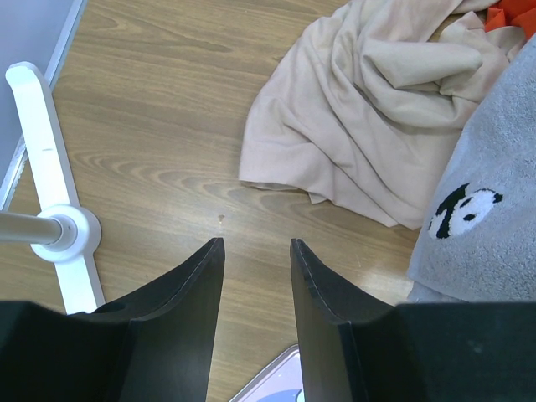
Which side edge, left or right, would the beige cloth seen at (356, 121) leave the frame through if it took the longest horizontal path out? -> left
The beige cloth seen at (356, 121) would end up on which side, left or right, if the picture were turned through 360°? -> right
